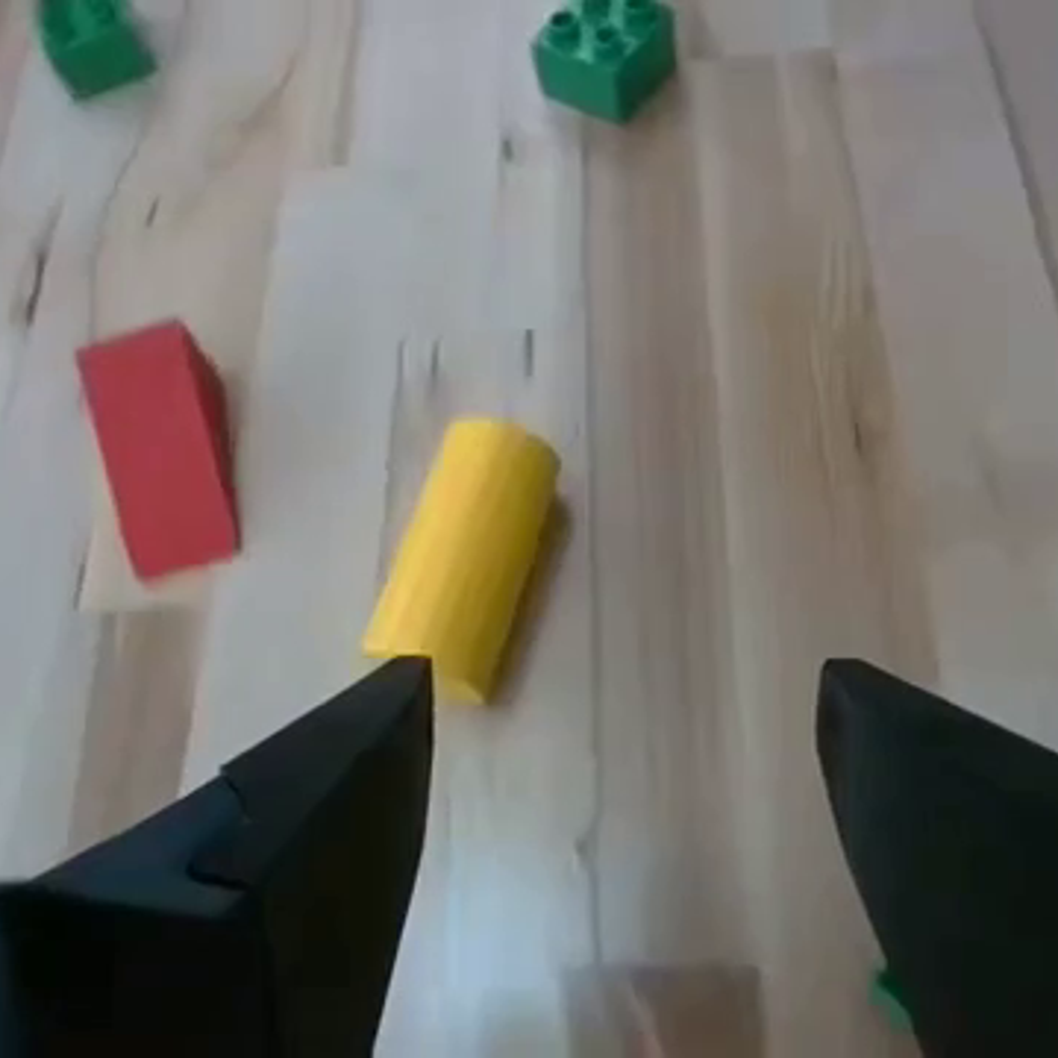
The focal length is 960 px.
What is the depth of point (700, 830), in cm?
20.3
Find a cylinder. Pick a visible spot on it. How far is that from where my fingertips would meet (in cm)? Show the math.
Where the fingertips would meet: at (634, 704), depth ≈ 11.0 cm
Cylinder: at (465, 553), depth ≈ 21.0 cm
Forward = object depth - fingertip depth = 21.0 - 11.0 = 10.0 cm
Right of the fingertips ≈ -2.8 cm
Down from the fingertips ≈ -1.6 cm
Total distance = sqrt(forward^2 + right^2 + down^2) = sqrt(10.0^2 + (-2.8)^2 + (-1.6)^2) = 10.5 cm
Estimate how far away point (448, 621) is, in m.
0.204
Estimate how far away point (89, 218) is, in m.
0.313
